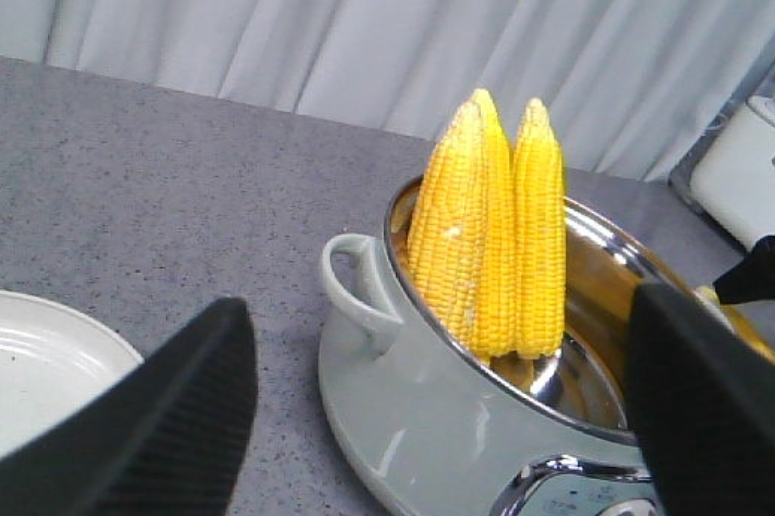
| gripper advance to level with the pot seen at column 426, row 424 | 201 mm |
| wrist image vertical delta from the gripper's centerline to the pot seen at column 426, row 424 | Down by 194 mm |
